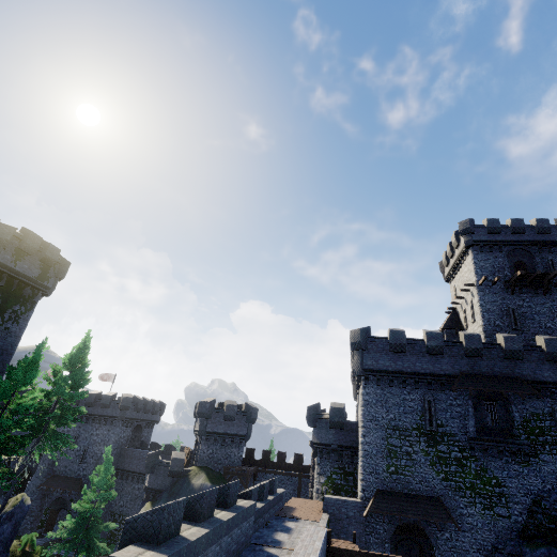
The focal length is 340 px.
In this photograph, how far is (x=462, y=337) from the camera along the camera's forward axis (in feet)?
91.6

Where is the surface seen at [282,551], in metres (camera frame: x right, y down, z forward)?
(0.28, 12.63, 16.38)

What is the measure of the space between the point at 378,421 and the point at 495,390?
912 cm

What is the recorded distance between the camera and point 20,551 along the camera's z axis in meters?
34.8

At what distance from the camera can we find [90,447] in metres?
50.3

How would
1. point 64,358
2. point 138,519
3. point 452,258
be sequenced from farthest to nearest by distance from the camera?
point 452,258 > point 64,358 > point 138,519

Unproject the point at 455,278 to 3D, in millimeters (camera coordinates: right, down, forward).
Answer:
(23081, -19, 42836)

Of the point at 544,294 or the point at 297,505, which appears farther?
the point at 544,294

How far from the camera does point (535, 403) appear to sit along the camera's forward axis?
83.2 ft

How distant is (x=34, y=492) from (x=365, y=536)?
46207mm

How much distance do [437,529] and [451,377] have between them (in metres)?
10.3

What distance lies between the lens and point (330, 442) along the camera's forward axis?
3144 centimetres

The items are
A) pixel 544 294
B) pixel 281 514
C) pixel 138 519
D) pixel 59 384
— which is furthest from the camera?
pixel 544 294

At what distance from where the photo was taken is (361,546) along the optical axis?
24.1 metres

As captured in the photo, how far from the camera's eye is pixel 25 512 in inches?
1070

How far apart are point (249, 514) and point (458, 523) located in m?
16.4

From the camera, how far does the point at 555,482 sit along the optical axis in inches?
914

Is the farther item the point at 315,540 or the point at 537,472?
the point at 537,472

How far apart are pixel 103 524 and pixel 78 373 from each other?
1606cm

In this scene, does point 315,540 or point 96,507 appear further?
point 96,507

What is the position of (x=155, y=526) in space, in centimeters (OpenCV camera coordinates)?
(-351, 717, 1044)

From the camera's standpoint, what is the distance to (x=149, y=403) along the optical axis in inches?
2206

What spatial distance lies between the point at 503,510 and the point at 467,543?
332cm
